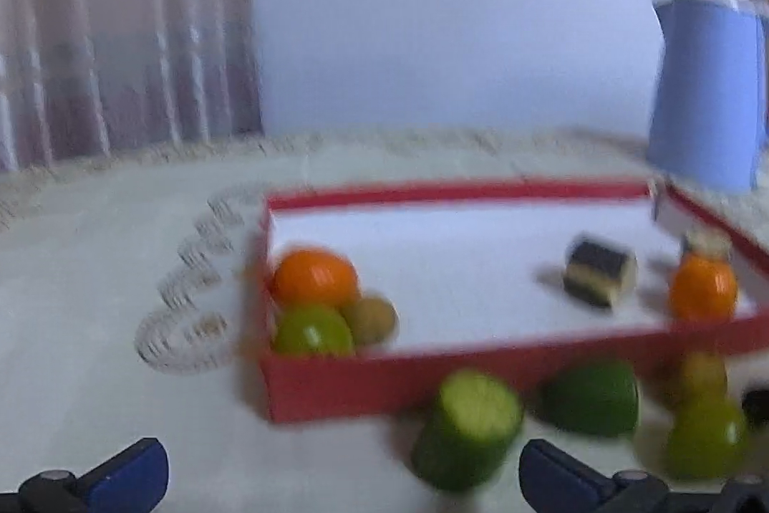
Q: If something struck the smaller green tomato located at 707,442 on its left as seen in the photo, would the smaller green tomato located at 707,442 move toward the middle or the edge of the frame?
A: the edge
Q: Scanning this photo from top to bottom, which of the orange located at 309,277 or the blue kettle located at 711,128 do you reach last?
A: the orange
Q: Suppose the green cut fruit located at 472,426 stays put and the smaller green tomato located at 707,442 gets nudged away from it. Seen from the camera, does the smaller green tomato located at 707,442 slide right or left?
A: right
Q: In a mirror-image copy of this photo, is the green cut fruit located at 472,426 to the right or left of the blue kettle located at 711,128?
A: right
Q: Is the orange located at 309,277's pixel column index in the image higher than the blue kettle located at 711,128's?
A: no
